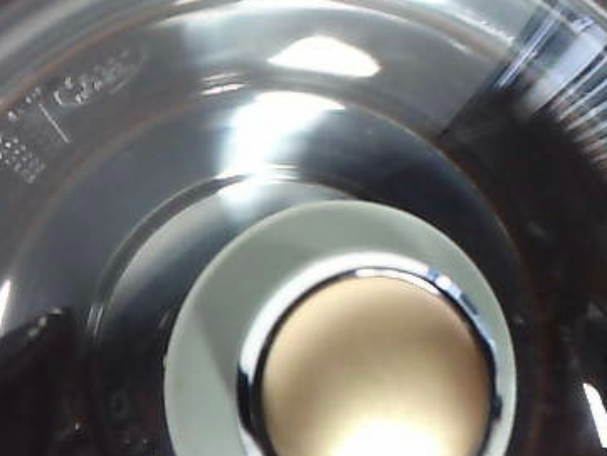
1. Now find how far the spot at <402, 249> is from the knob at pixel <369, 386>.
2.1 cm
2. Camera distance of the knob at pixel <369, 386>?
10.4 cm
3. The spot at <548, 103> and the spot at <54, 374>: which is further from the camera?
The spot at <548, 103>
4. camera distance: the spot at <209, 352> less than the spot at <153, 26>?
Yes
